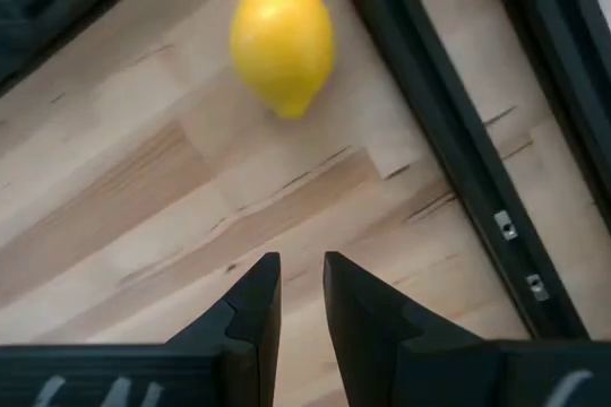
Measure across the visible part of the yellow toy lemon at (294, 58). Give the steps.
Real span ≈ 4.2 cm
Edge pixels: (233, 58), (333, 58)
Span in the image = 333 - 233 = 100 px
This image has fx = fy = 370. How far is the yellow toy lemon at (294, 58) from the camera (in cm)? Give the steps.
Depth = focal length * real span / span in the image = 370 * 4.2 / 100 = 15.5 cm
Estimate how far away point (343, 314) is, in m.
0.085
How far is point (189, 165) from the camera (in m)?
0.201
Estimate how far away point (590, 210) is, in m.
0.180
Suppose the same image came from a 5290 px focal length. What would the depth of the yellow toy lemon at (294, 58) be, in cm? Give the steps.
Depth = focal length * real span / span in the image = 5290 * 4.2 / 100 = 222.2 cm
